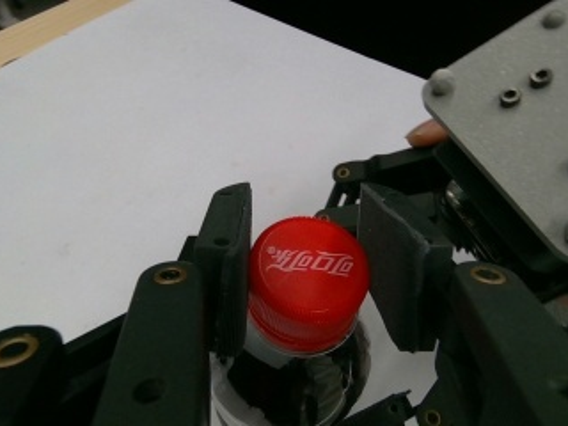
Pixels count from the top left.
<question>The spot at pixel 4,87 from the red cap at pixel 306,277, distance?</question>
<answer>16.2 in</answer>
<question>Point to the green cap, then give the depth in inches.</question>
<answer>green cap not visible</answer>
